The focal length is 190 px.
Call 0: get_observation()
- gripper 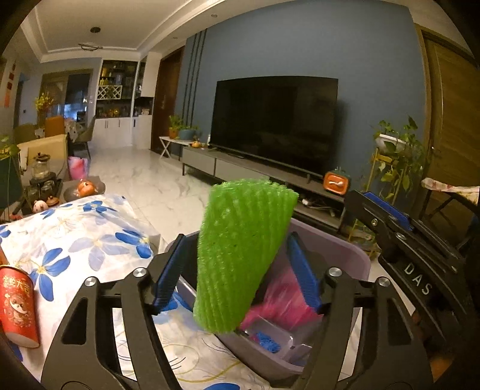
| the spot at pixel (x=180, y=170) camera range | 2.56 m |
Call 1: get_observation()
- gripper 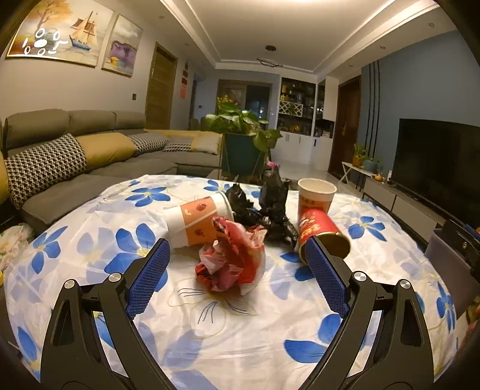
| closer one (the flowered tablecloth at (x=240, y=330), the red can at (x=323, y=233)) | The flowered tablecloth |
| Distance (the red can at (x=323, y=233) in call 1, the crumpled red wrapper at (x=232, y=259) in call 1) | 0.12 m |
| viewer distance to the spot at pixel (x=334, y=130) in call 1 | 3.98 m |
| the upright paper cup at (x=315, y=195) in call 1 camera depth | 0.28 m |
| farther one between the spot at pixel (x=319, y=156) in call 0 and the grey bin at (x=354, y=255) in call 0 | The spot at pixel (x=319, y=156) in call 0 |
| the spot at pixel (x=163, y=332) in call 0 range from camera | 0.13 m |
